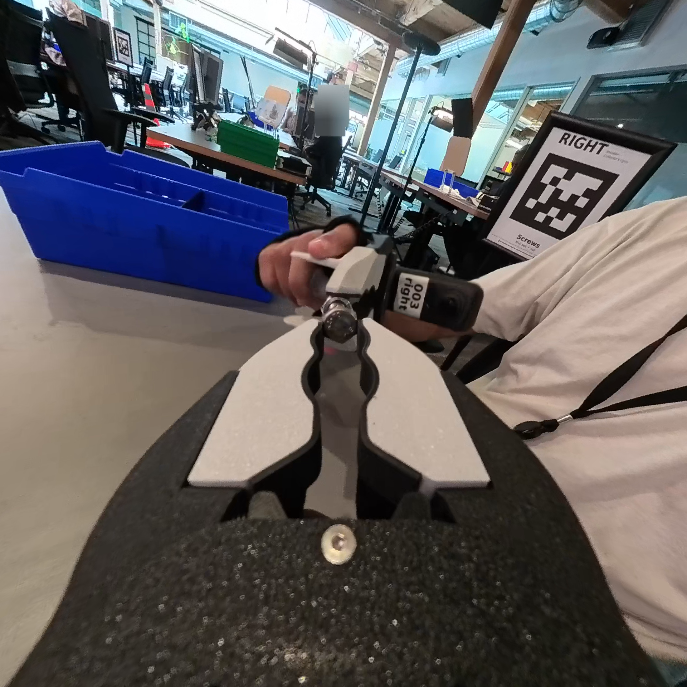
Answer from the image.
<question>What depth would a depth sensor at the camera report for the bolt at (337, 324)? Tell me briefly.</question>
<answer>12.9 centimetres, roughly.</answer>
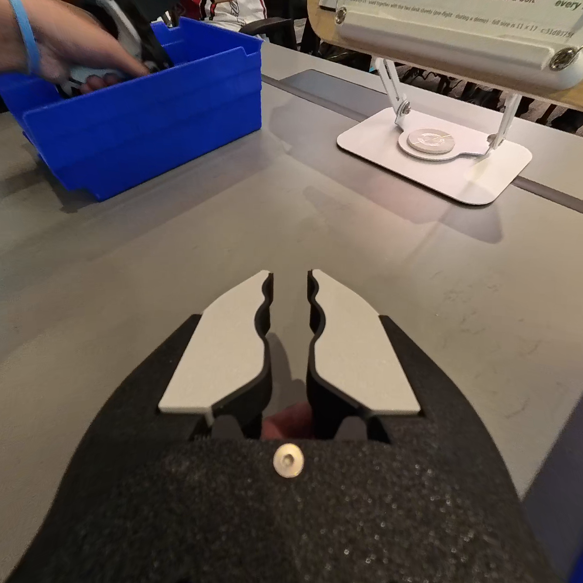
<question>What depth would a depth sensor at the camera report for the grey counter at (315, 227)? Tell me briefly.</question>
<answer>27.3 centimetres, roughly.</answer>
